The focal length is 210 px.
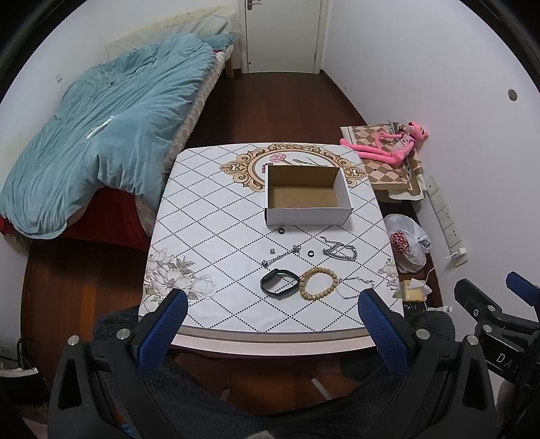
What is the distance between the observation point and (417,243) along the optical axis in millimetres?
735

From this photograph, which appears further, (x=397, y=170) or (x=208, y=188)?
(x=397, y=170)

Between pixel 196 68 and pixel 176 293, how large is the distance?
1.101m

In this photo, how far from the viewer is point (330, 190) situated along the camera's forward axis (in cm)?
50.6

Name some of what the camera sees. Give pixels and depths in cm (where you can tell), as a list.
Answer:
- patterned table (216,236): 44.5 cm
- pink plush toy (388,145): 94.2 cm
- teal duvet (101,142)
- black band (279,282)
- thin silver chain (354,287)
- thick silver chain (339,252)

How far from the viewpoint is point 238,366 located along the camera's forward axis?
0.667 meters

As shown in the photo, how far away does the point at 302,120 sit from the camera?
1408 mm

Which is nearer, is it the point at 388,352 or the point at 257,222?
the point at 388,352

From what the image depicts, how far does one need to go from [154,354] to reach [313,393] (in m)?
0.827

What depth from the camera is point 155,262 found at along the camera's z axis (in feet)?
1.345

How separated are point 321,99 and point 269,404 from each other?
2192 millimetres

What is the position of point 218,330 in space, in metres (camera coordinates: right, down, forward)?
(-0.100, 0.190, 0.351)

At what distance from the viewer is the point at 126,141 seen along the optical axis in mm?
412

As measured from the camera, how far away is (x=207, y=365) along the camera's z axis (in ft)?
2.166

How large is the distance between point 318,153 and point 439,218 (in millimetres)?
686

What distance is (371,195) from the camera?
508 millimetres

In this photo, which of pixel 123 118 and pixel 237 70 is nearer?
pixel 123 118

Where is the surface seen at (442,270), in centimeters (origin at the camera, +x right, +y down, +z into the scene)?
(80.1, 19.4, 70.9)
